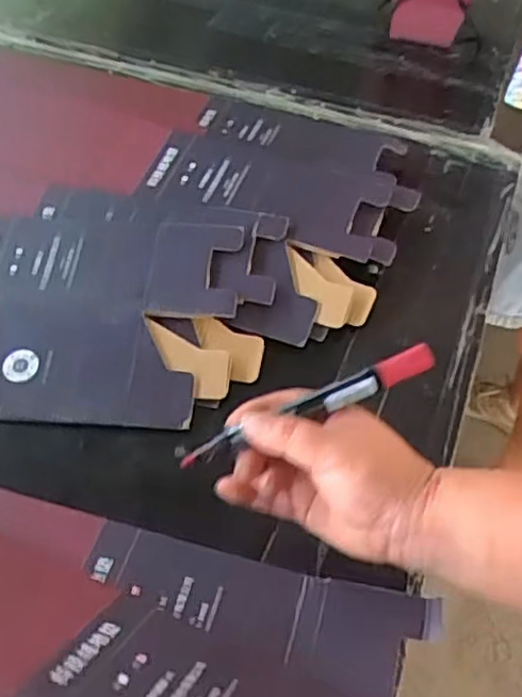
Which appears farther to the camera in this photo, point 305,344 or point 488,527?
point 305,344

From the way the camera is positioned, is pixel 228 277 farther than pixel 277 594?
Yes

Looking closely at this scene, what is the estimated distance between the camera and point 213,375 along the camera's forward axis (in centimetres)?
56.3

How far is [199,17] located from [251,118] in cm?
37.2

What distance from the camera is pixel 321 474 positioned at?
1.326ft

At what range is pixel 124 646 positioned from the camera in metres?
0.40

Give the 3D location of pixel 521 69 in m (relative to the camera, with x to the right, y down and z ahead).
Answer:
(0.295, -0.316, 0.791)

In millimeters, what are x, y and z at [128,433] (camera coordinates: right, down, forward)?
(-98, 63, 540)

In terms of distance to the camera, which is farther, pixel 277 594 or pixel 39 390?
pixel 39 390

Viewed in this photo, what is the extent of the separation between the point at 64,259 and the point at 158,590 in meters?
0.30

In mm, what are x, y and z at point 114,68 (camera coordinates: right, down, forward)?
(-185, -353, 902)

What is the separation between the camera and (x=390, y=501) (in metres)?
0.40

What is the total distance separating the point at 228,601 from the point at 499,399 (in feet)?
3.97

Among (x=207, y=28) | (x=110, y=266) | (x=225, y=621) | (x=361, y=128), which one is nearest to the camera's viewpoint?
(x=225, y=621)

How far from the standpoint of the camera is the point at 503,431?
1.54 metres

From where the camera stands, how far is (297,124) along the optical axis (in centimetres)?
80.2

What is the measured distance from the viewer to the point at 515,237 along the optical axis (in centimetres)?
97.0

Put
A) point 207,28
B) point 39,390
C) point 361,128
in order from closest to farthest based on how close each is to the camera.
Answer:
point 39,390 < point 361,128 < point 207,28

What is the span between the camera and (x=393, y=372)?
441 millimetres

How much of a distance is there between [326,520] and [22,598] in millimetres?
181

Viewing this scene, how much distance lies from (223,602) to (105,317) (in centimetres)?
25.3

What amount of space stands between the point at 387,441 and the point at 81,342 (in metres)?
0.27

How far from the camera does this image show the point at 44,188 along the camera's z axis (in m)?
0.68
